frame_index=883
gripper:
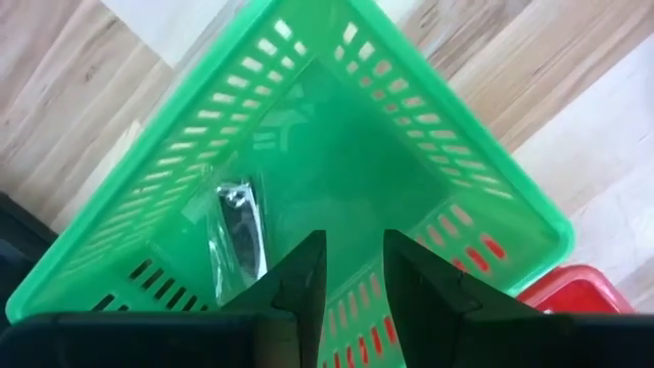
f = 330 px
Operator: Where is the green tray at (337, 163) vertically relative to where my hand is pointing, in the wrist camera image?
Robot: 1.5 centimetres up
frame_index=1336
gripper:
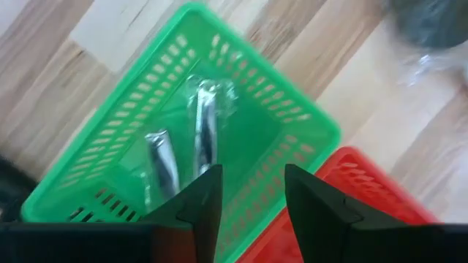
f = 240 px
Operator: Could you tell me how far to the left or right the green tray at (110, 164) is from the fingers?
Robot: 10.1 centimetres to the left
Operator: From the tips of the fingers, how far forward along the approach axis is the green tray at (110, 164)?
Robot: approx. 5.7 centimetres
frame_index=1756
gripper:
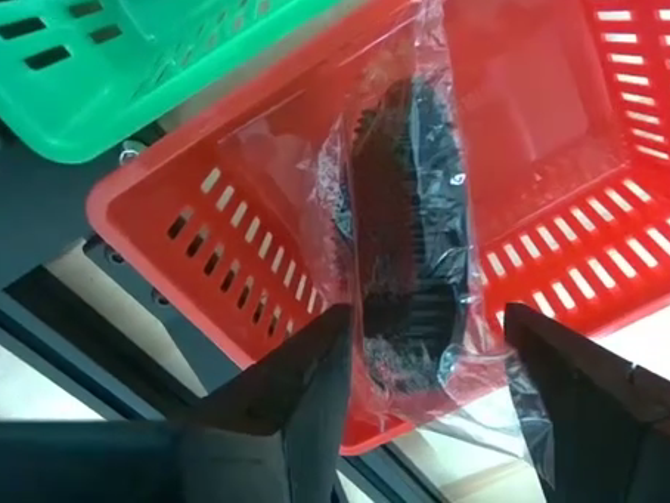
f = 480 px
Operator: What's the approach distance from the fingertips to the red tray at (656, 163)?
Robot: approx. 6.6 centimetres
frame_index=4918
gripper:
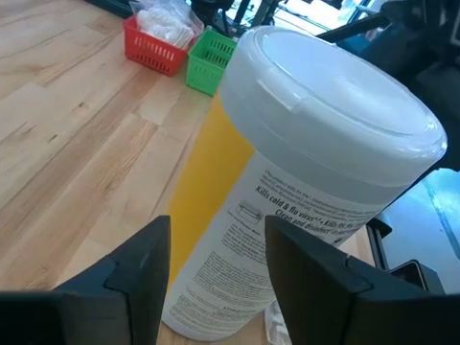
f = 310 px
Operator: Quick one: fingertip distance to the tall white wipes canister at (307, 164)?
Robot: approx. 4.4 centimetres
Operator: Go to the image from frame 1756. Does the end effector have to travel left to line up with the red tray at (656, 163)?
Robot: no
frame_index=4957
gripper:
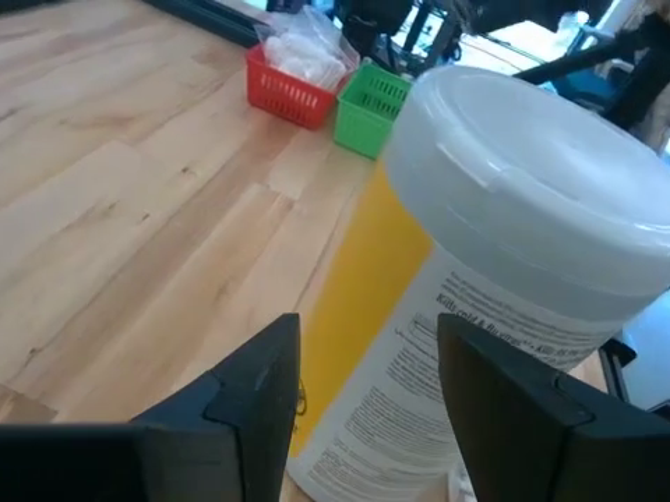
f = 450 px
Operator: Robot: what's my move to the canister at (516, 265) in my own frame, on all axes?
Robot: 4.0 centimetres to the right, 1.0 centimetres up, 1.9 centimetres forward
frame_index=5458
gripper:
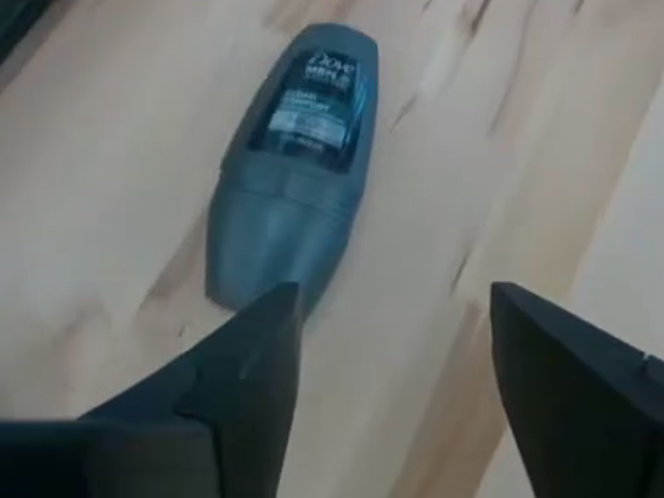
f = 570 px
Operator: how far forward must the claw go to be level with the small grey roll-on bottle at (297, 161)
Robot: approx. 6.7 centimetres
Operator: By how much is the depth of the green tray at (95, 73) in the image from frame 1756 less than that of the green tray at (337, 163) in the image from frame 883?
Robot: 3.1 centimetres
